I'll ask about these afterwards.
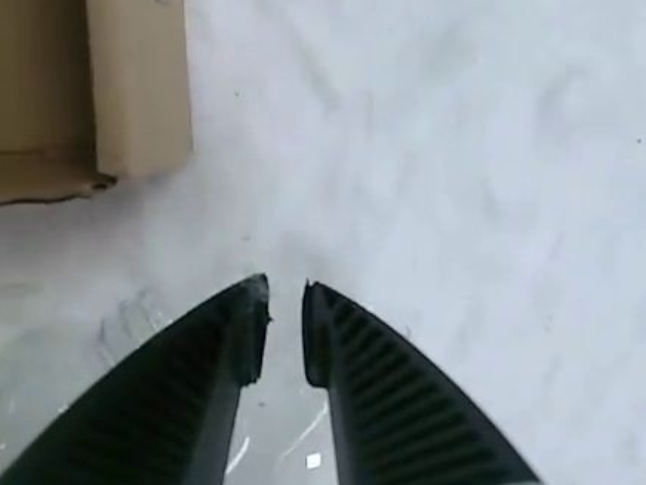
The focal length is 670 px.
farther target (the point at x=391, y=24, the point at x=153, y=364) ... The point at x=391, y=24
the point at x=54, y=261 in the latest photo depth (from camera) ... 17.0 centimeters
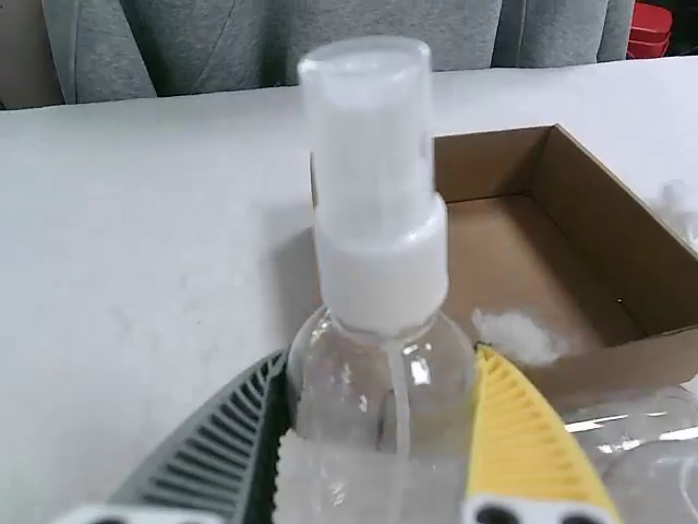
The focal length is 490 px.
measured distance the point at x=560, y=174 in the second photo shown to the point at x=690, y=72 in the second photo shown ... 32.0 centimeters
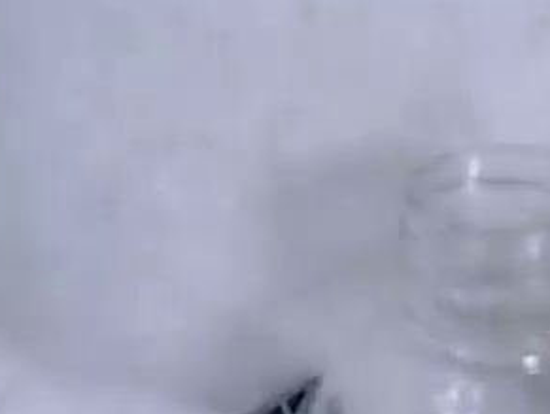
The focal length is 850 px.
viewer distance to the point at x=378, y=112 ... 9.8 centimeters
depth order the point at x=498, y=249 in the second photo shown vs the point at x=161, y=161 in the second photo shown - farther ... The point at x=161, y=161 in the second photo shown
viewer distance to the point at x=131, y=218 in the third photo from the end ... 16.7 centimeters
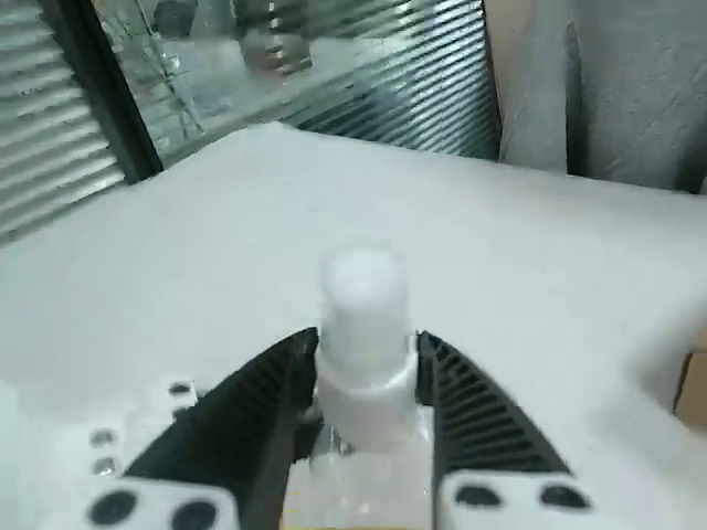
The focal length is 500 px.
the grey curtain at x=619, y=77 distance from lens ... 40.8 centimeters
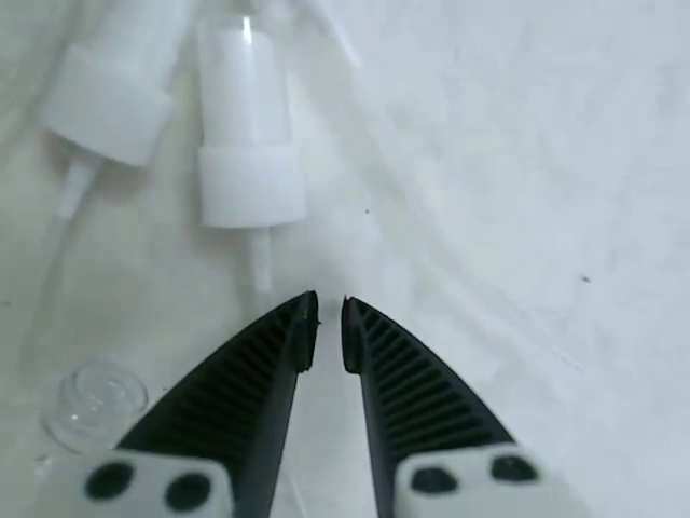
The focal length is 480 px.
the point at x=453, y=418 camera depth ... 9.2 centimeters
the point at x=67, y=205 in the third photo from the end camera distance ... 10.9 centimeters
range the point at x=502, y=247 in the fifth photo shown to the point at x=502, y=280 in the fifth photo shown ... 0.9 centimeters
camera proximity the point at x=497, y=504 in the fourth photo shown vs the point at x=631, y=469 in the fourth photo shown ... The point at x=497, y=504 in the fourth photo shown
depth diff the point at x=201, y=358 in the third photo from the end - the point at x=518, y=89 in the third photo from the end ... 2.2 centimeters
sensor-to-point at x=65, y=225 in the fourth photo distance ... 53.8 centimeters
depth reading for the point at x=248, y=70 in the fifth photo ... 11.1 centimeters
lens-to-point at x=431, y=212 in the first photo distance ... 16.4 centimeters
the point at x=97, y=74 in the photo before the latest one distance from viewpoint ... 59.5 centimeters
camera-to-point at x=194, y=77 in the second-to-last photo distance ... 72.2 centimeters
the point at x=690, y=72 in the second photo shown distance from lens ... 49.3 centimeters
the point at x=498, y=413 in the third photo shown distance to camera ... 10.3 centimeters
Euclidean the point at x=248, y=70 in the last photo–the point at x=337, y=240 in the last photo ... 4.7 centimeters
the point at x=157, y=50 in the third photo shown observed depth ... 9.9 centimeters
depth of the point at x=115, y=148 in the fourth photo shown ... 63.0 centimeters
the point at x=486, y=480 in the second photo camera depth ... 8.1 centimeters
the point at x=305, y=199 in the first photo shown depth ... 16.4 centimeters
